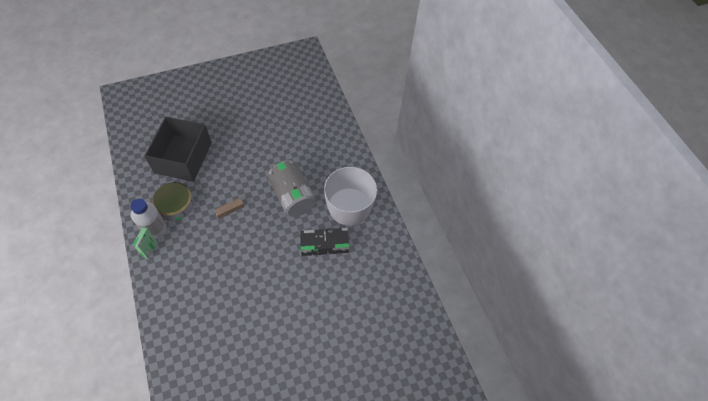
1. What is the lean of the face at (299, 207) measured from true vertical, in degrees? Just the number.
0
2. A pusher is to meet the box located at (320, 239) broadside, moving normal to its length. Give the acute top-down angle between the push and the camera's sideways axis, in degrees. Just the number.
81
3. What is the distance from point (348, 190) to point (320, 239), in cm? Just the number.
15.6
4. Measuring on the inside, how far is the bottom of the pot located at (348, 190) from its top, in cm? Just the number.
7.6
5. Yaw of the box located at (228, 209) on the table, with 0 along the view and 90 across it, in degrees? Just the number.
56
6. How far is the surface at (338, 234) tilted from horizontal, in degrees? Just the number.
0
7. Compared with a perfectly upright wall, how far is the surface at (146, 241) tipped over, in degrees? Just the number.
1
